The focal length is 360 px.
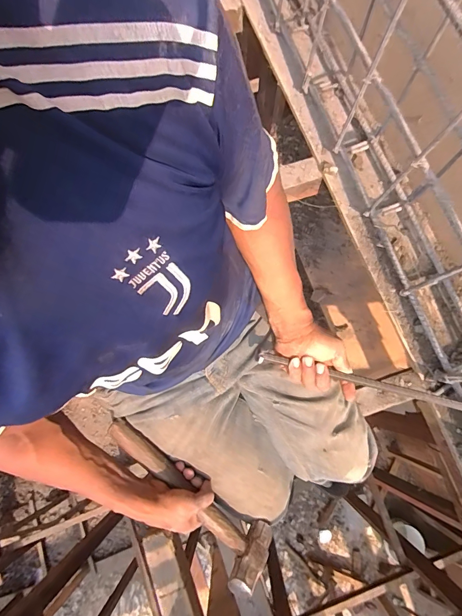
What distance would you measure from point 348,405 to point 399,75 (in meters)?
0.654

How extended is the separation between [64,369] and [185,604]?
56.4cm

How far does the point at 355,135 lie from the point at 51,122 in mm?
758

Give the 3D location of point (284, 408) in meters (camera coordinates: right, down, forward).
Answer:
(0.086, 0.160, 0.572)

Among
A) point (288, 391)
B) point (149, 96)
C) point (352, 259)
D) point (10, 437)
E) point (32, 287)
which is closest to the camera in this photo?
point (149, 96)

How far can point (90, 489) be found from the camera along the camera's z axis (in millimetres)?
473

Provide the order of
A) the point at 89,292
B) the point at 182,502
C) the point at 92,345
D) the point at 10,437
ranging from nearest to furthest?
the point at 89,292
the point at 92,345
the point at 10,437
the point at 182,502

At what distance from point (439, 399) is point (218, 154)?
0.542m

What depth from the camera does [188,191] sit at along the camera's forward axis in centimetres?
22.5

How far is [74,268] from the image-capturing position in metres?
0.200

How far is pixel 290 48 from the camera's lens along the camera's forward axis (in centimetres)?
79.3

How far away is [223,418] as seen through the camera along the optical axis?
1.880 ft

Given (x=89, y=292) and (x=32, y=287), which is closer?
(x=32, y=287)

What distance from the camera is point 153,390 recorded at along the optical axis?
49.5 centimetres

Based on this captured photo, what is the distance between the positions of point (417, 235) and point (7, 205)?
73.6 centimetres

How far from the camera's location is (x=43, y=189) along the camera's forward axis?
0.170 meters

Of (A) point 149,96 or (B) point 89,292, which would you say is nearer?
(A) point 149,96

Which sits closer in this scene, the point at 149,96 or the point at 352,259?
the point at 149,96

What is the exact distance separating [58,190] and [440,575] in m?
1.928

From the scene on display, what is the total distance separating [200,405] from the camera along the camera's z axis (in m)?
0.556

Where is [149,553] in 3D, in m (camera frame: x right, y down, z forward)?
(-0.139, 0.417, 0.610)

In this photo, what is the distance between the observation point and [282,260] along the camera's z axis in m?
0.457

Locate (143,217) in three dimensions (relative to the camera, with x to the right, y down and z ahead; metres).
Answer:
(-0.051, -0.053, 0.209)
